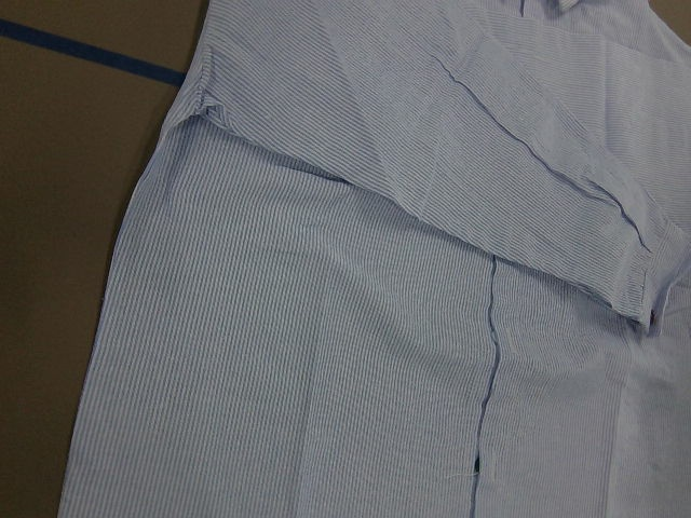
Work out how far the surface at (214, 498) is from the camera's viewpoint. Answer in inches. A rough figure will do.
It's 11 in away.
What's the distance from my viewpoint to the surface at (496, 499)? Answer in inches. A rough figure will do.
The depth is 14 in.
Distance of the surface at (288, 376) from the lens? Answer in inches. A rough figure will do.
About 12 in.
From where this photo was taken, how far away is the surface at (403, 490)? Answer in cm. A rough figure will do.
About 33 cm.
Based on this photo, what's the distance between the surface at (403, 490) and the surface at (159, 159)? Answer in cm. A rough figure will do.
Around 26 cm, point to point.
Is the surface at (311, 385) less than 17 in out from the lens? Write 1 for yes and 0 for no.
1
